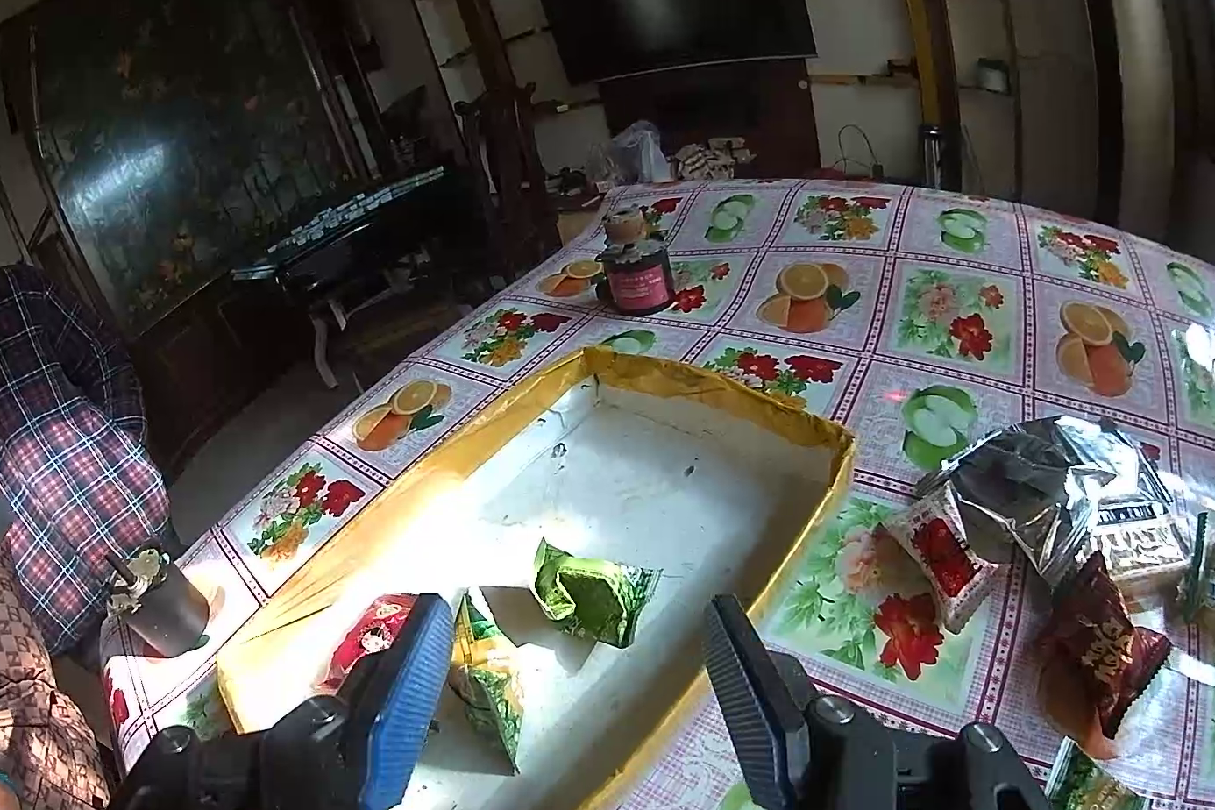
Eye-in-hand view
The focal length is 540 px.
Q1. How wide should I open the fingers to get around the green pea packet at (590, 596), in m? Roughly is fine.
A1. roughly 0.05 meters

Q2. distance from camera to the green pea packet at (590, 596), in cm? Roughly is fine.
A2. roughly 23 centimeters

